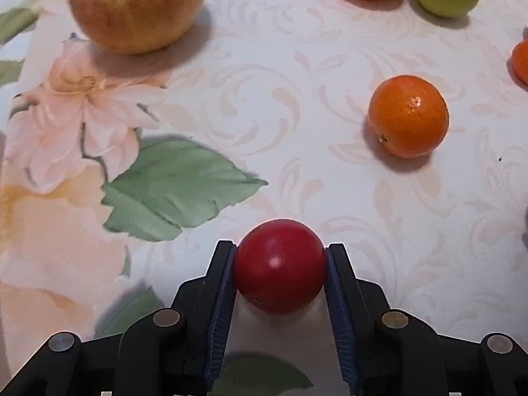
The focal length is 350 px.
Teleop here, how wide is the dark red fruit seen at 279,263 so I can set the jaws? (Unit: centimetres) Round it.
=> 3 centimeters
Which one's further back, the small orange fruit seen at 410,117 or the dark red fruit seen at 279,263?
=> the small orange fruit
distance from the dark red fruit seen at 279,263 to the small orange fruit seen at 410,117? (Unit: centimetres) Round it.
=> 8 centimeters
